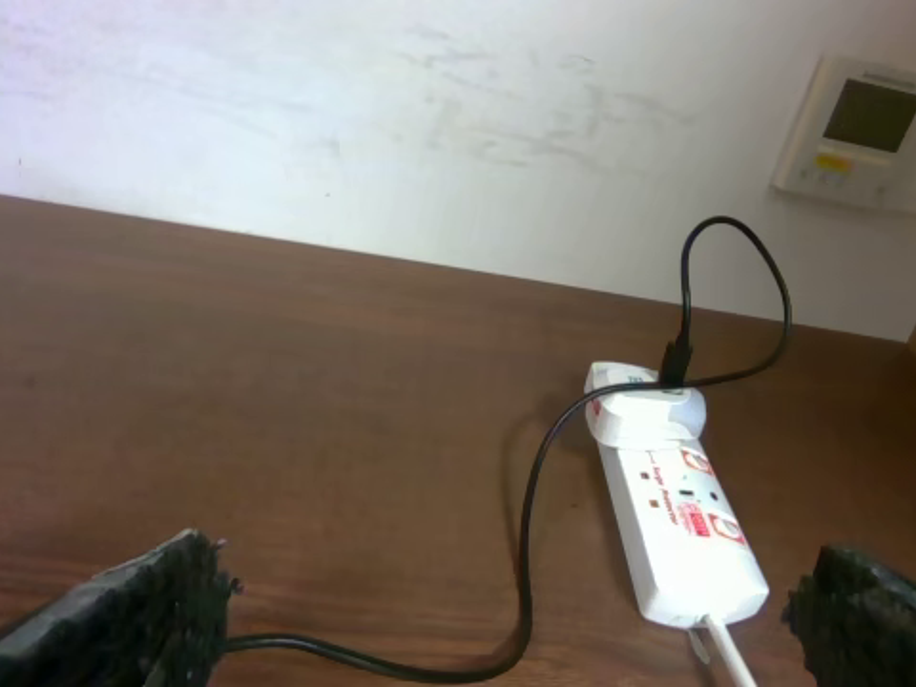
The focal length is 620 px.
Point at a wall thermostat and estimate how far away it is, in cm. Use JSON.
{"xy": [876, 105], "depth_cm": 58.6}
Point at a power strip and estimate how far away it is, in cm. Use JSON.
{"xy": [695, 571], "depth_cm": 30.2}
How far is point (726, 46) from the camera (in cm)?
55.2
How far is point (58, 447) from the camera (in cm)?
31.7
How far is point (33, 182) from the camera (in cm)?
55.5
